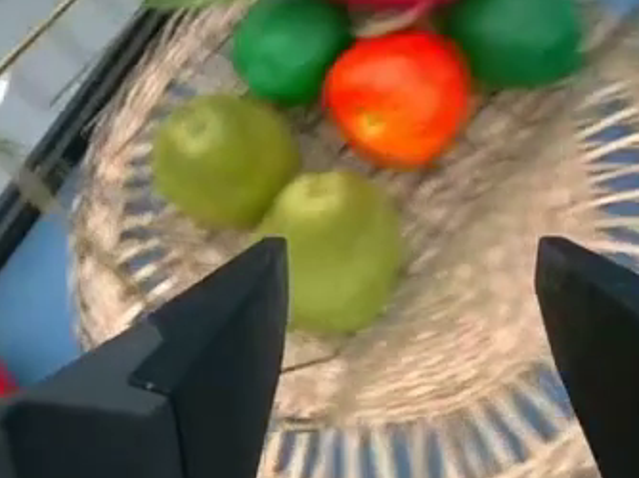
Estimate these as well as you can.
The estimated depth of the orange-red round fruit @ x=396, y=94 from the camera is 31.6 centimetres.
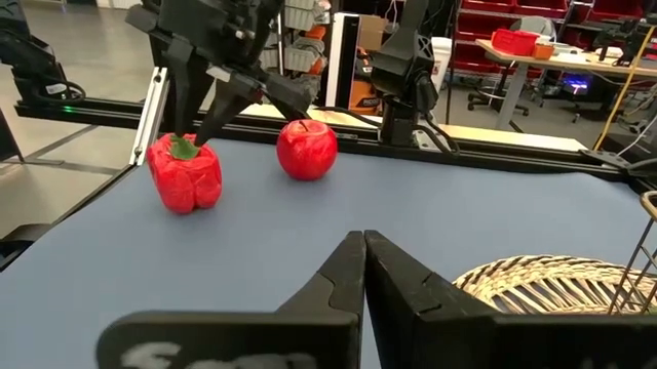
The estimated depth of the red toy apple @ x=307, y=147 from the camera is 41.3 centimetres.
